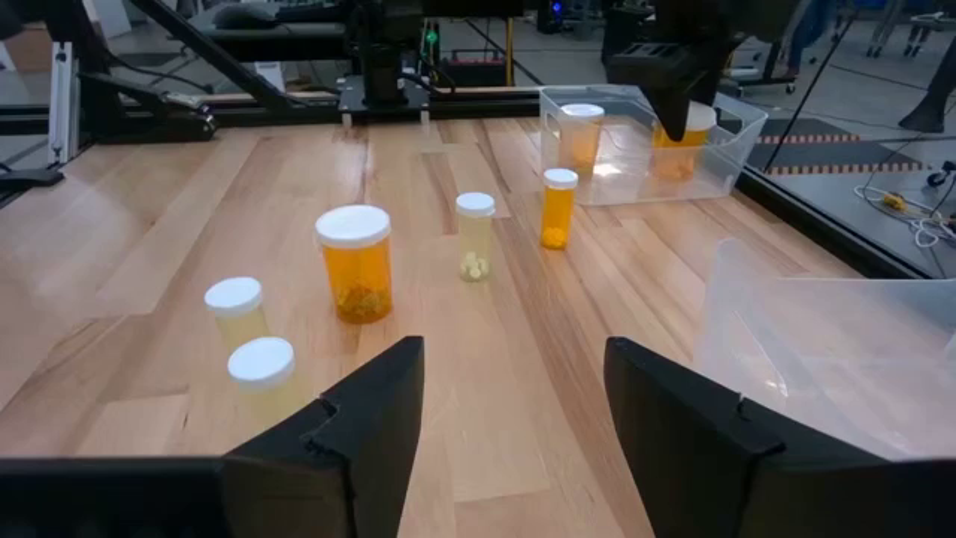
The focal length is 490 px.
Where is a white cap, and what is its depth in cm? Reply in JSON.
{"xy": [353, 226], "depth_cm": 29.9}
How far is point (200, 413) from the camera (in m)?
0.261
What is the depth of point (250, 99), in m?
0.695
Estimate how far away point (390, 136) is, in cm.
64.5
